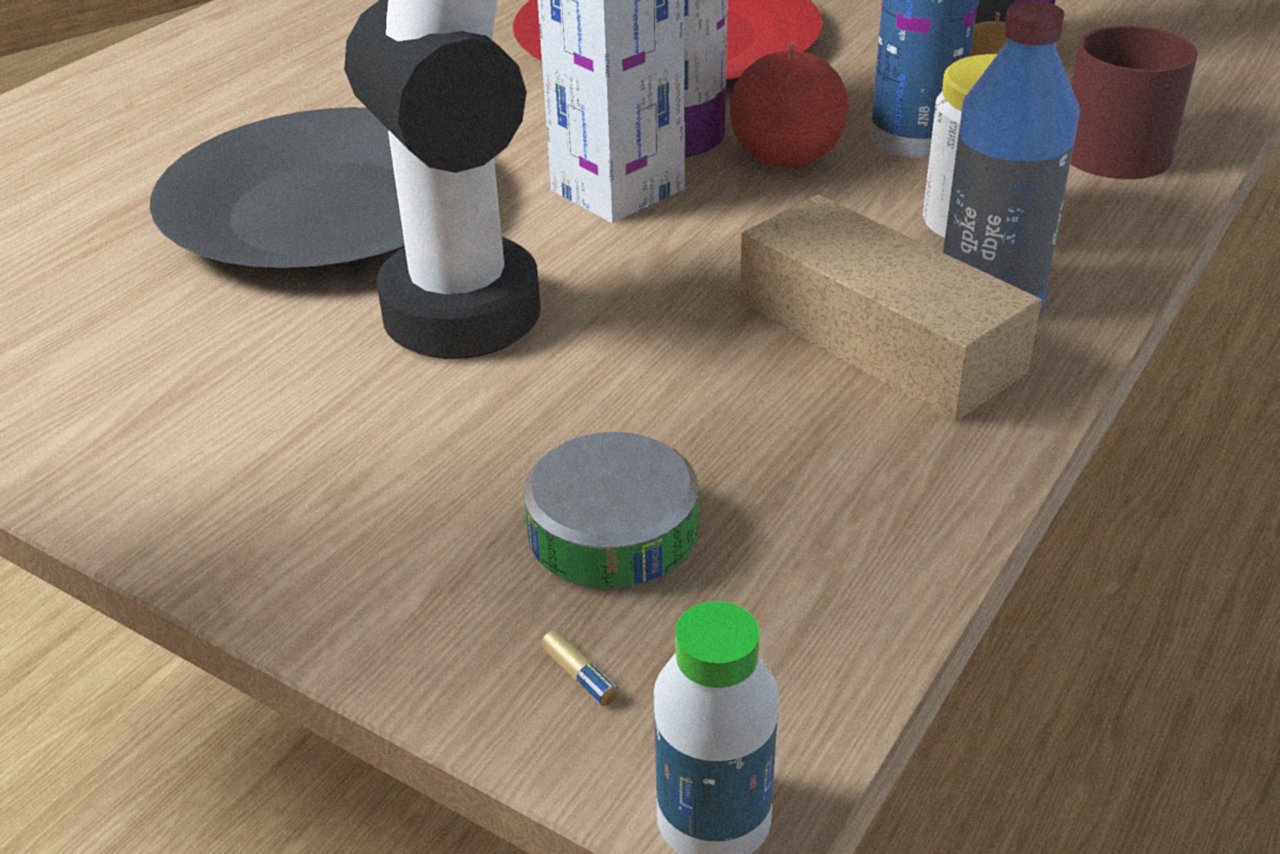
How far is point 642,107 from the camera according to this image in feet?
2.968

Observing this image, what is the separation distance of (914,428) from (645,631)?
0.208 metres

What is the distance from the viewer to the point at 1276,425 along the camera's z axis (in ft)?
5.601

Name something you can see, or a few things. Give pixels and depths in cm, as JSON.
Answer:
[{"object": "plate", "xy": [285, 192], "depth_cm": 97.2}, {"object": "bottle", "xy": [715, 734], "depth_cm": 49.4}]

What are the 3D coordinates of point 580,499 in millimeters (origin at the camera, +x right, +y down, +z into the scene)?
(-28, 35, 660)

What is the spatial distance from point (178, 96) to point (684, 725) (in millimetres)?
816

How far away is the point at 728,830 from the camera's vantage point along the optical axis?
52.8 centimetres

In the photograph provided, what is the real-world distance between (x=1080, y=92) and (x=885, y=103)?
0.437 ft

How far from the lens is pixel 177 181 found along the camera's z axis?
3.127 feet

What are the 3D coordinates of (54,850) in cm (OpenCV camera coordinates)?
(-53.3, 38.6, 126.0)

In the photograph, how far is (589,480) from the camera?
2.200ft

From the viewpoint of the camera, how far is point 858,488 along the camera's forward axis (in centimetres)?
71.5

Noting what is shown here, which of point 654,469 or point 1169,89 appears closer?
point 654,469

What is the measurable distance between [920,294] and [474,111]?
0.262m

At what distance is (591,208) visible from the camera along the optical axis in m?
0.946

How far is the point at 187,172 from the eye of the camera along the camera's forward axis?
96.4cm

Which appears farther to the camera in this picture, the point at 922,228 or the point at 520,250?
the point at 922,228

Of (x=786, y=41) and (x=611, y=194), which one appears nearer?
(x=611, y=194)
